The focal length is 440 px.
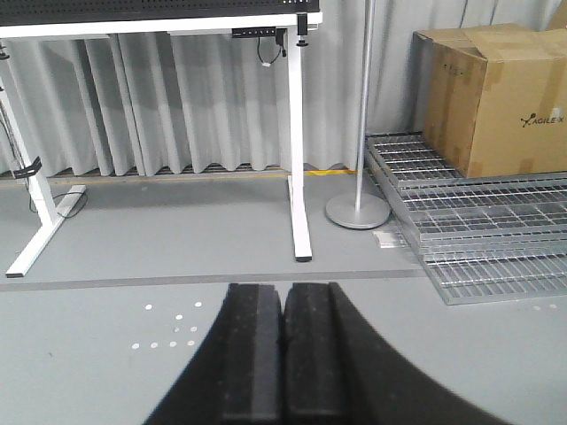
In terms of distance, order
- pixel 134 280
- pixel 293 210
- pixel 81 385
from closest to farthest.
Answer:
1. pixel 81 385
2. pixel 134 280
3. pixel 293 210

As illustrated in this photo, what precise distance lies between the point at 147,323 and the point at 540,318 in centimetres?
118.6

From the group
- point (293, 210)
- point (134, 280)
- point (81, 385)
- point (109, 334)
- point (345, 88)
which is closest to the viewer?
point (81, 385)

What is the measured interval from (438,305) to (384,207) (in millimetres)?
569

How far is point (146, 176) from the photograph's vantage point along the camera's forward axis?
2224 millimetres

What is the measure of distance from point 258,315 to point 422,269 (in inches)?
59.99

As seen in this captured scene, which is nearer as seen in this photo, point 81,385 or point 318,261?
point 81,385

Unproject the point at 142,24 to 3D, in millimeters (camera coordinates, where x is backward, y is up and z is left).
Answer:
(-1243, 488, 391)

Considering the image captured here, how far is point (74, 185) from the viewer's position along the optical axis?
7.196ft

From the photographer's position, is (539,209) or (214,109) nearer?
(539,209)

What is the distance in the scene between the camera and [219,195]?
208.2cm

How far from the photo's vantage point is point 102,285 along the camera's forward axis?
1541 millimetres

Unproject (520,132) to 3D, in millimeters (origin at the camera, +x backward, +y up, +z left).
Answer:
(-1604, 238, -866)

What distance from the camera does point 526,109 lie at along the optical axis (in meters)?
1.563

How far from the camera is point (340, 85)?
207.9 centimetres

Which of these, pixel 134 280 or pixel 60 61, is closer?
pixel 134 280

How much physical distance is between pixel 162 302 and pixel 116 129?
1.029 m

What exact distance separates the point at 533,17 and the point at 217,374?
2487 millimetres

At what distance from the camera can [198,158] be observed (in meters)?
2.202

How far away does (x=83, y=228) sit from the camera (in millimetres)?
1871

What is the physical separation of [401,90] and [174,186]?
1.243 metres

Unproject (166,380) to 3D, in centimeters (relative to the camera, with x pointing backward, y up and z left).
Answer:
(-118.3, -48.9, 30.6)

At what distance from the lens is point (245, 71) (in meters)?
2.014
